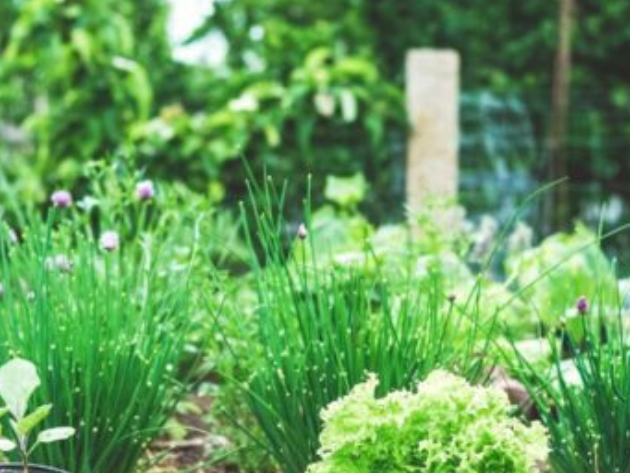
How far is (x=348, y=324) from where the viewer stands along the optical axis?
2.53 meters

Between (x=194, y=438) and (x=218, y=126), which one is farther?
(x=218, y=126)

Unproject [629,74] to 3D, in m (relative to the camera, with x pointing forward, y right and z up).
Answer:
(10.42, 2.44, 1.25)

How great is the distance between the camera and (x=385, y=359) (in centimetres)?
253

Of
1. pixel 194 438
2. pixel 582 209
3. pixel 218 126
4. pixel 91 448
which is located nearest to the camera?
pixel 91 448

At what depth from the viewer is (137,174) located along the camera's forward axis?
3.47m

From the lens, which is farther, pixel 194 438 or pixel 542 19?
pixel 542 19

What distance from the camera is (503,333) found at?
2.76m

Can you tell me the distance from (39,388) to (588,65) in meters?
8.44

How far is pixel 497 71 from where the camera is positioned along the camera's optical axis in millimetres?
9488

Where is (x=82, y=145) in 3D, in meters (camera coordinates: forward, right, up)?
(5.14, -0.89, 0.35)

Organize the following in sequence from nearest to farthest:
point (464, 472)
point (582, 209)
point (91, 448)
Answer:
point (464, 472)
point (91, 448)
point (582, 209)

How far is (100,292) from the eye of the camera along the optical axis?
2639 millimetres

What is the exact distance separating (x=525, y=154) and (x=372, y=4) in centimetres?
241

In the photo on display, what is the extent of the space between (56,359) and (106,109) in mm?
2780

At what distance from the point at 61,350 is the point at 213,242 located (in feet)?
3.02

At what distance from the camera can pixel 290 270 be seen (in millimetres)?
2617

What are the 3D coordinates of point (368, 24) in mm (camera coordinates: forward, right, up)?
(9381, 374, 1464)

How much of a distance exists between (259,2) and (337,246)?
326cm

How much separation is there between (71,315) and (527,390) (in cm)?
93

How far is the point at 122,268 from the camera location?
2.92 m

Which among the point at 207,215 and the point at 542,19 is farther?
the point at 542,19

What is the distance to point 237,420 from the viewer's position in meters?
2.95
